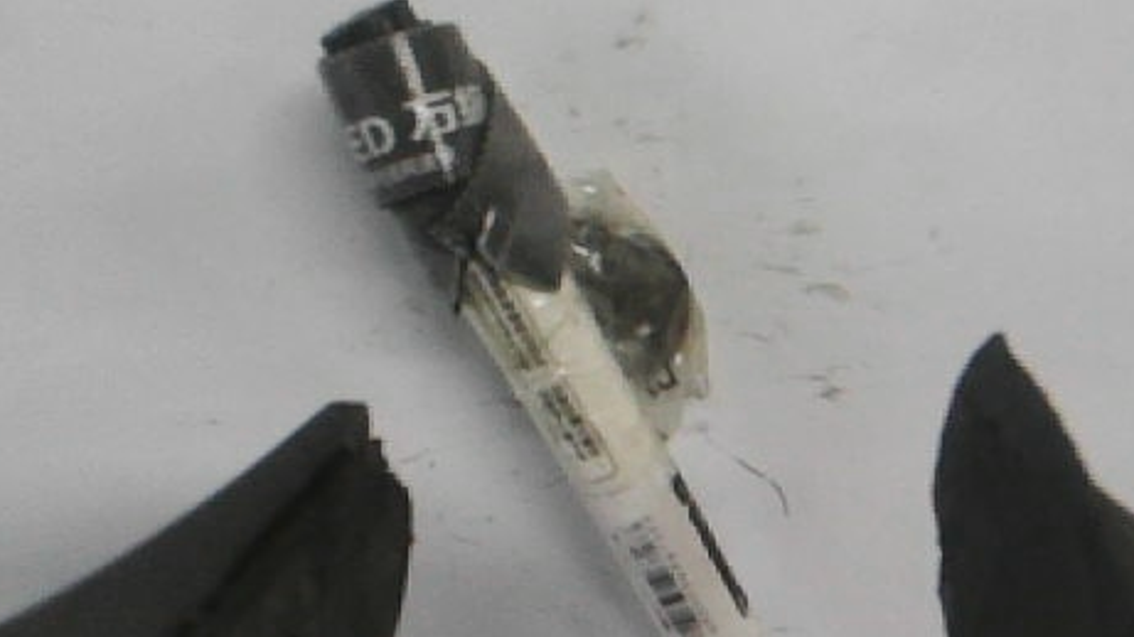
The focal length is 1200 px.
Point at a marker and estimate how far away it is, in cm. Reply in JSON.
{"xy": [579, 301], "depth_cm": 17.3}
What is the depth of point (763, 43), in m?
0.175
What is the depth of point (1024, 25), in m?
0.172
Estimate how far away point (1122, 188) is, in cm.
18.0
